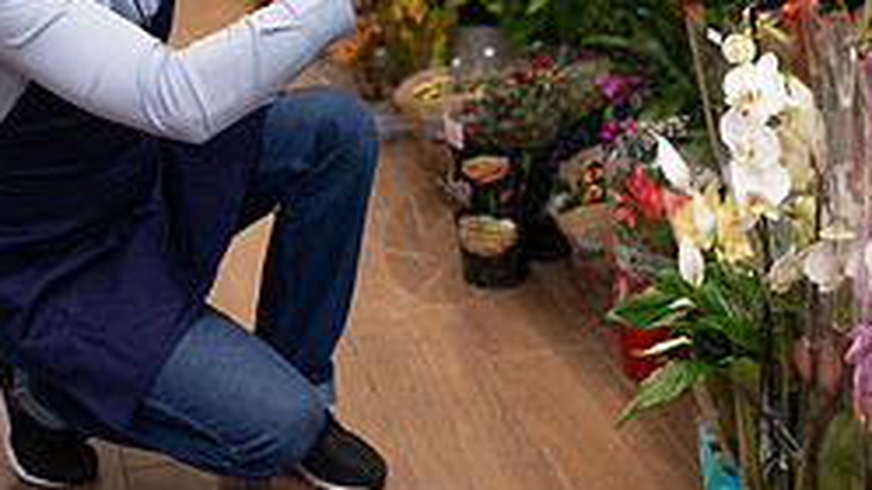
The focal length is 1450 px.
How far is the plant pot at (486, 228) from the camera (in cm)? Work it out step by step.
Edges: (485, 151), (495, 289)
Real span: about 29.3 cm
Span in pixels = sqrt((495 - 485)^2 + (289 - 151)^2) = 138 px
Depth = focal length * real span / span in pixels = 1450 * 29.3 / 138 = 307.9 cm
